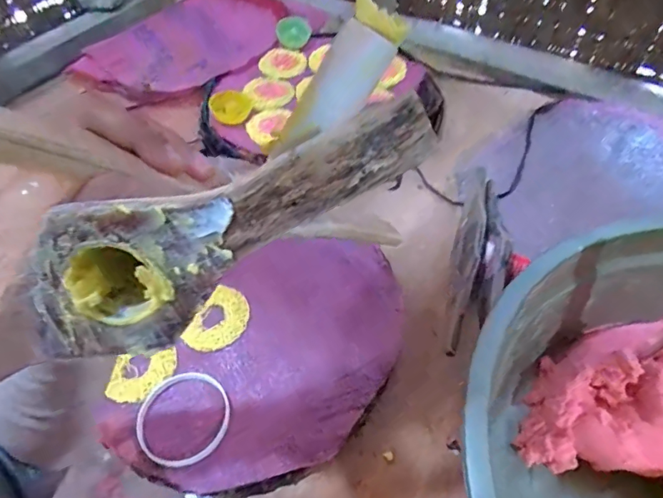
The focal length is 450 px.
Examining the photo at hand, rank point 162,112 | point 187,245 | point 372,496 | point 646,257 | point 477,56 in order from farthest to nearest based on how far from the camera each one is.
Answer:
point 477,56, point 162,112, point 372,496, point 646,257, point 187,245

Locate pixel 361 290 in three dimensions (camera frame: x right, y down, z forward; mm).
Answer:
(35, 48, 526)

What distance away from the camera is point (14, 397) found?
286mm

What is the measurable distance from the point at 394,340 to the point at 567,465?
0.626ft

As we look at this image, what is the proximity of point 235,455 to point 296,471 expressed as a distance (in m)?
0.061

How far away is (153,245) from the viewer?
0.175m

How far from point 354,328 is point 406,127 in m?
0.365

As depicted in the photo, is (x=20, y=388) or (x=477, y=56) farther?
(x=477, y=56)

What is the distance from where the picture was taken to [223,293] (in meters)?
0.522

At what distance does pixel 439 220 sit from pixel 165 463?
418 millimetres

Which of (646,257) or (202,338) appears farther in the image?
(202,338)

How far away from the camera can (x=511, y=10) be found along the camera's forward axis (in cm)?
79.8

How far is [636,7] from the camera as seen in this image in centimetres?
68.4

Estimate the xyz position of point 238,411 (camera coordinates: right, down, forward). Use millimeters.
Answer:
(-95, 165, 457)

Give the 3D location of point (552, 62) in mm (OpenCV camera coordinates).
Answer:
(395, -332, 802)

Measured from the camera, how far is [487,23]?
0.832 meters

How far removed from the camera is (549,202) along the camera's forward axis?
1.948 feet

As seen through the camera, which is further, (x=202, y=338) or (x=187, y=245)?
(x=202, y=338)

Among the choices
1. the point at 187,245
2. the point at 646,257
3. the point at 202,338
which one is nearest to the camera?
the point at 187,245

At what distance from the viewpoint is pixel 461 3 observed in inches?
32.69

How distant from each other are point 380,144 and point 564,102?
649 mm

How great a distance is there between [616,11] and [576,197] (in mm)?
343

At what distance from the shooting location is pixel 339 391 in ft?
1.508
